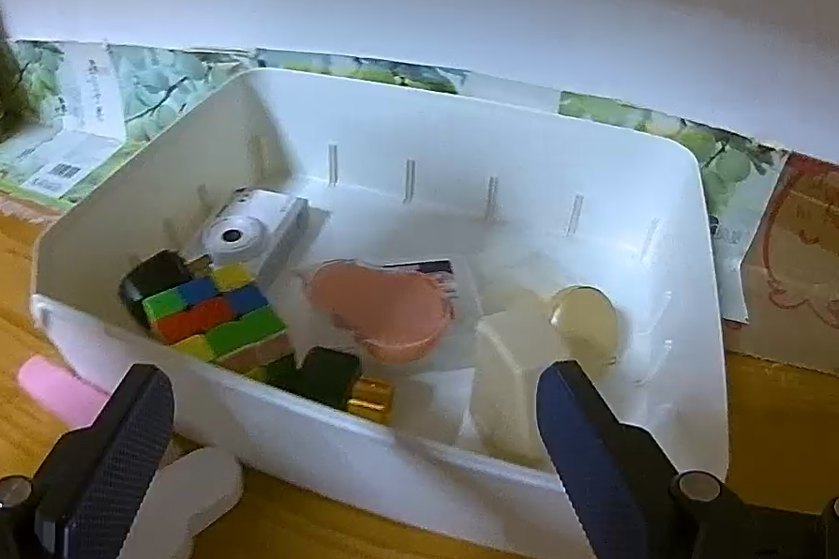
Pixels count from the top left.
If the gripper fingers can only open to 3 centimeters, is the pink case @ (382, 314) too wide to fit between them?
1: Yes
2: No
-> 1: Yes
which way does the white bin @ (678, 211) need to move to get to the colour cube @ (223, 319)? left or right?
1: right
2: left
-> 2: left
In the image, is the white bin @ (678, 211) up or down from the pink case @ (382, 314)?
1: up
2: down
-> 1: up
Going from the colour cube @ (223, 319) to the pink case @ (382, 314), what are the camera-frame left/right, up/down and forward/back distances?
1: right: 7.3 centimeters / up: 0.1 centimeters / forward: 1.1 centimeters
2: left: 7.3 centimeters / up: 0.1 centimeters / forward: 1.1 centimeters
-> 1: right: 7.3 centimeters / up: 0.1 centimeters / forward: 1.1 centimeters
